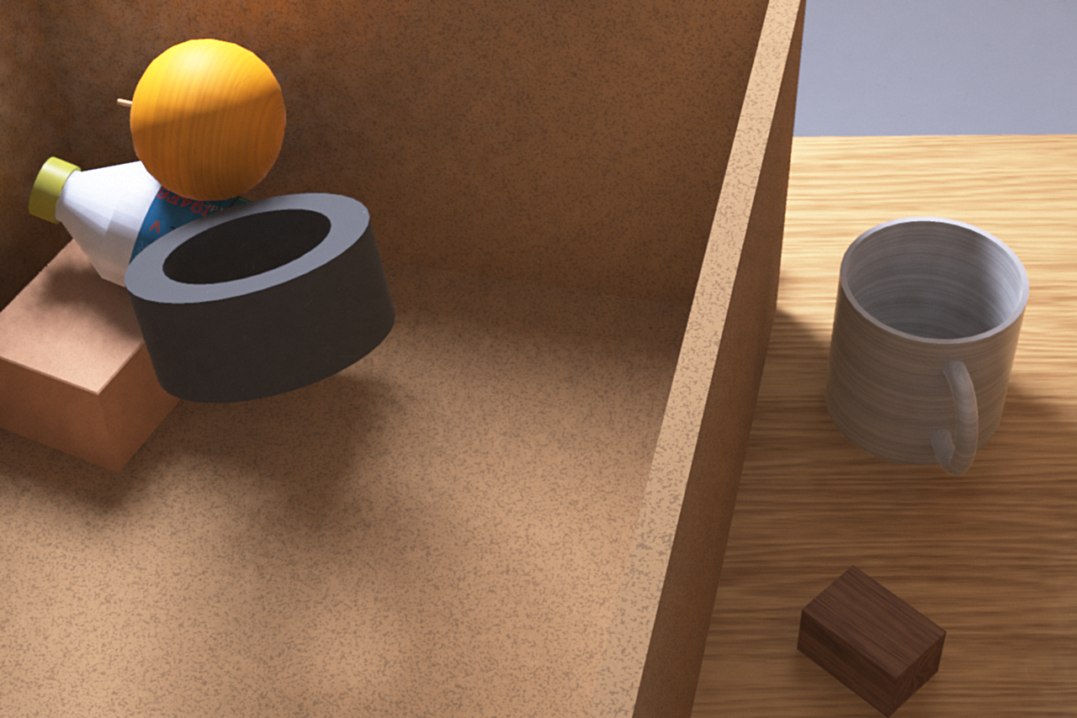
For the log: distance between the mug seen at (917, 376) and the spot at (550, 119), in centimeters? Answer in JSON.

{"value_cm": 22.0}

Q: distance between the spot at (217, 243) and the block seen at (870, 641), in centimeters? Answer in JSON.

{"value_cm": 34.1}

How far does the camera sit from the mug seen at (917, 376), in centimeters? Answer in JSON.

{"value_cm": 90.5}

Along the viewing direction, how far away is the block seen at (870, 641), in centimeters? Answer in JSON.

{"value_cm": 83.7}

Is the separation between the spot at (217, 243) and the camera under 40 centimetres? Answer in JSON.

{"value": false}

